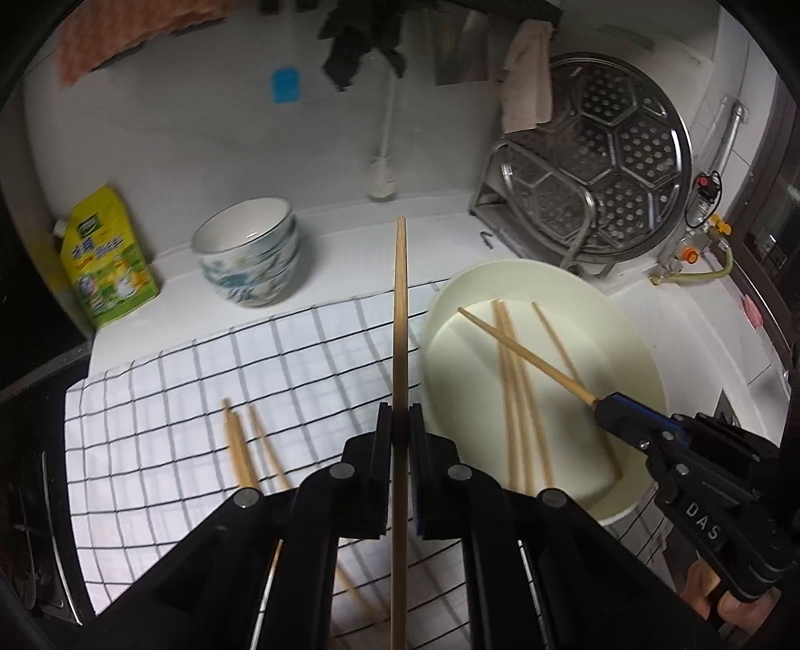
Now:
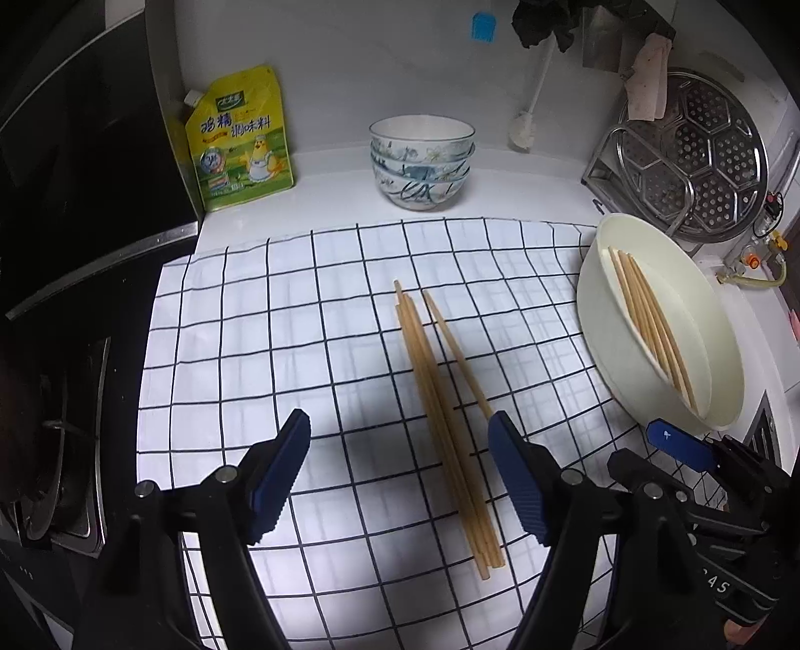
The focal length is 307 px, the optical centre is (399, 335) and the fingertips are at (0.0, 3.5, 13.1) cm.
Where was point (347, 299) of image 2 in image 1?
[188, 421]
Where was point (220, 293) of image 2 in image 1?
[104, 418]
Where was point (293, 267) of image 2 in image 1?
[149, 391]
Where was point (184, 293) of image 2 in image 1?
[82, 418]
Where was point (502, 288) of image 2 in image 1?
[331, 387]
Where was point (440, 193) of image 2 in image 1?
[264, 292]
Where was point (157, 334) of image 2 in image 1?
[71, 454]
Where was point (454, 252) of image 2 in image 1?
[281, 355]
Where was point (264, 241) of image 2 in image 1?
[129, 365]
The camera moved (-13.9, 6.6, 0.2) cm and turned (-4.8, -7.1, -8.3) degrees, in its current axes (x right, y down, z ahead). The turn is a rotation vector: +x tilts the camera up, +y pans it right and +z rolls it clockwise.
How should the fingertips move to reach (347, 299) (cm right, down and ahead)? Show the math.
In image 1: (188, 421)
Lens distortion: too large to triangulate
Depth ≈ 26.9 cm
Right of the camera = (x - centre x) · depth / focal length = (347 - 399) · 26.9 / 307 = -4.6 cm
Down from the camera = (y - centre y) · depth / focal length = (299 - 335) · 26.9 / 307 = -3.2 cm
From the fingertips = (right, down, depth) - fingertips = (-4.6, -3.2, 26.9) - (0.0, 3.5, 13.1) = (-4.6, -6.7, 13.8) cm
Between the fingers? no
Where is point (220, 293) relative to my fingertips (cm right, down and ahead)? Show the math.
In image 1: (104, 418)
Lens distortion: too large to triangulate
Depth ≈ 25.2 cm
Right of the camera ≈ -16.9 cm
Down from the camera ≈ -3.9 cm
From the fingertips = (right, down, depth) - fingertips = (-16.9, -3.9, 25.2) - (0.0, 3.5, 13.1) = (-16.9, -7.4, 12.1) cm
Between the fingers? no
